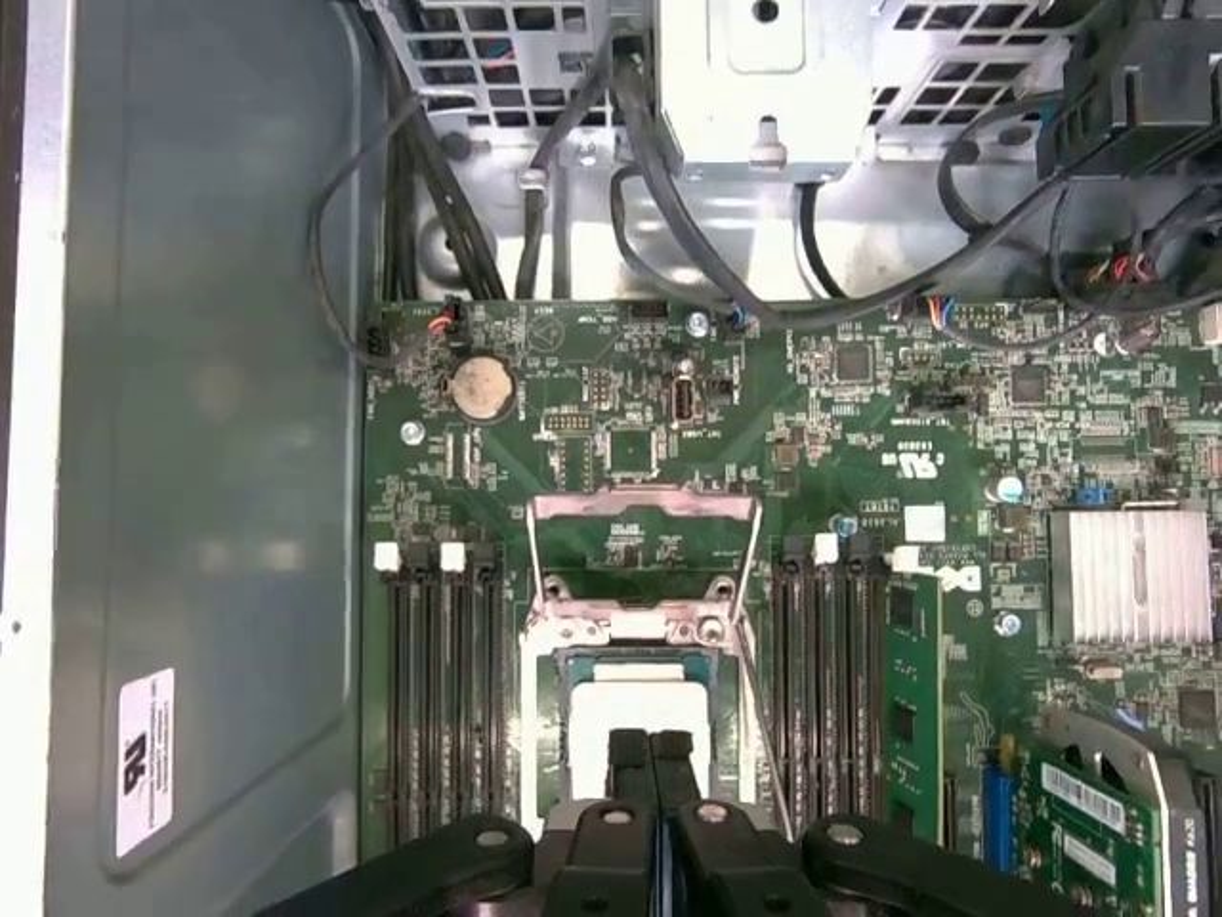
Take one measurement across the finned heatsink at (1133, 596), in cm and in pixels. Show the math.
True span ≈ 4.1 cm
Edge pixels: (1133, 511), (1133, 642)
Span in the image = 642 - 511 = 131 px
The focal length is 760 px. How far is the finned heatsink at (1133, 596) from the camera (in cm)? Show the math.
Depth = focal length · true span / span in the image = 760 · 4.1 / 131 = 23.8 cm
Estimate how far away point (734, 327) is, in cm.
25.1
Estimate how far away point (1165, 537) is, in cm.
23.8
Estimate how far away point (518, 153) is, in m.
0.272
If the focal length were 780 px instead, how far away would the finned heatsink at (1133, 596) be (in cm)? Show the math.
Depth = focal length · true span / span in the image = 780 · 4.1 / 131 = 24.4 cm
